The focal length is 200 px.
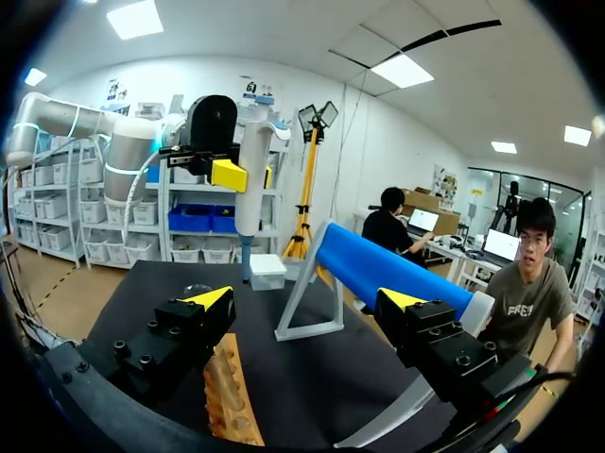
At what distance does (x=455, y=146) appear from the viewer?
12.120 ft

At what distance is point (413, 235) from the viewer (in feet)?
5.521

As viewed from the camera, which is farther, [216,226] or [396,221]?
[216,226]

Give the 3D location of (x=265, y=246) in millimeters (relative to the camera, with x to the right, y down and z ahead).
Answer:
(-504, 320, 2385)

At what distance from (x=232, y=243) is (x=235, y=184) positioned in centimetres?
205.2

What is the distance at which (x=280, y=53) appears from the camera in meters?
1.734

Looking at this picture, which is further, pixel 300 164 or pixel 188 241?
pixel 300 164

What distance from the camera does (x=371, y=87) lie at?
2.333 m

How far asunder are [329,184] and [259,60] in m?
1.945

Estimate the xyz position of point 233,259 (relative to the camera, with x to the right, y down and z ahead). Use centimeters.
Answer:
(-74.7, 39.2, 190.9)

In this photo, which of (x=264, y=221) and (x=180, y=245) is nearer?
(x=180, y=245)

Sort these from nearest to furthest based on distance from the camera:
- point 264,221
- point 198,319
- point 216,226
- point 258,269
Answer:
point 198,319
point 258,269
point 216,226
point 264,221

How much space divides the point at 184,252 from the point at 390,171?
3.105m

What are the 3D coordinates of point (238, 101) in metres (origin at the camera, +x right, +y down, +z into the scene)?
(-0.800, -1.406, 1.956)

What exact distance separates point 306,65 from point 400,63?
3.863 feet

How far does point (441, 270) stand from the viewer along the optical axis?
271.6cm

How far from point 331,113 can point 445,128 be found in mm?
3016

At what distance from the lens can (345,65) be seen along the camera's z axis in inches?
74.65

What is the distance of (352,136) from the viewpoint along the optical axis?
8.579 feet

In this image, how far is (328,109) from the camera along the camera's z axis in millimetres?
1584

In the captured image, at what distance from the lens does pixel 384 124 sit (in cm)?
277.1

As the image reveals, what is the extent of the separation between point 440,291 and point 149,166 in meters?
2.108

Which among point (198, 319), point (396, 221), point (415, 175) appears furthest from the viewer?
point (415, 175)
